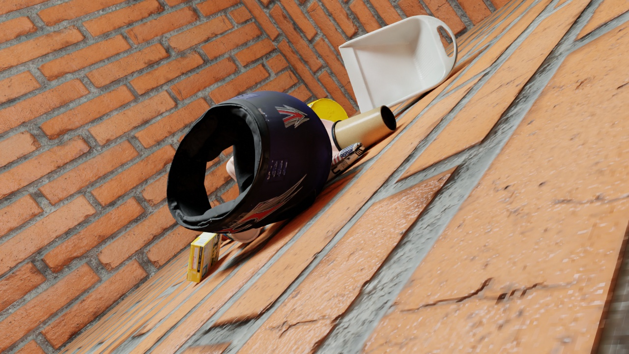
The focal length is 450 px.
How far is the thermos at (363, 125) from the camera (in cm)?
100.7
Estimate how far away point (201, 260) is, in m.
1.008
